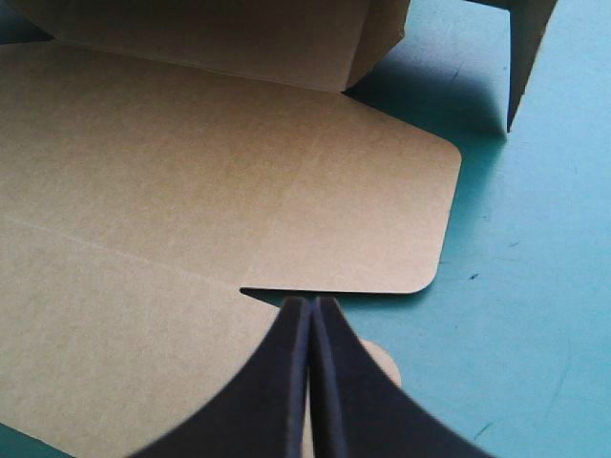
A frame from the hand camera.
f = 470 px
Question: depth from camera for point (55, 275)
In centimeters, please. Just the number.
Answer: 27.3

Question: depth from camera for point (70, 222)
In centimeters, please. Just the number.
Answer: 29.4

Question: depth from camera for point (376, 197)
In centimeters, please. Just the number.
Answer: 29.3

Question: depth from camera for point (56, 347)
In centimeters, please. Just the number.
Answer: 24.7

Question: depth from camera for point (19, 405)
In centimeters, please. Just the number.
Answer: 23.0

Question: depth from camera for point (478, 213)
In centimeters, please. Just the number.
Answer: 28.2

